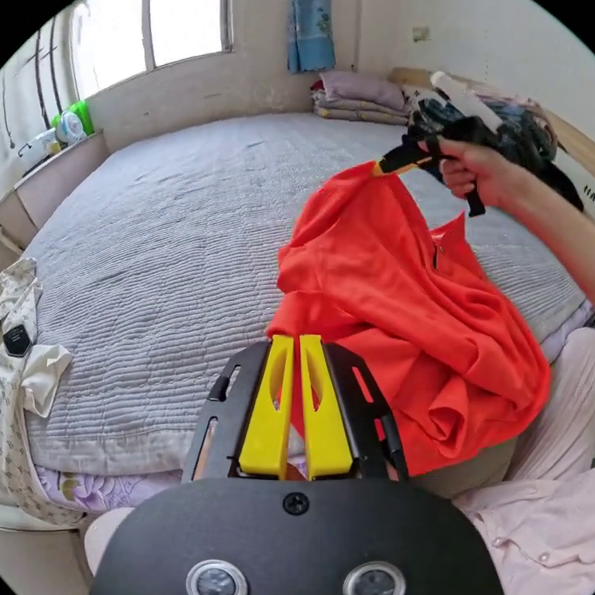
[INFO] point (x=186, y=293) depth (from camera): 13 inches
[INFO] point (x=287, y=218) distance to camera: 18 inches
[INFO] closer to viewer point (x=243, y=492) vs point (x=109, y=404): Point (x=243, y=492)
[INFO] estimated depth of point (x=144, y=455): 7 inches
[INFO] point (x=144, y=455) distance from point (x=109, y=404): 3 inches
[INFO] sensor-to-point (x=180, y=233) distance: 17 inches
[INFO] camera-to-point (x=173, y=474) distance: 7 inches
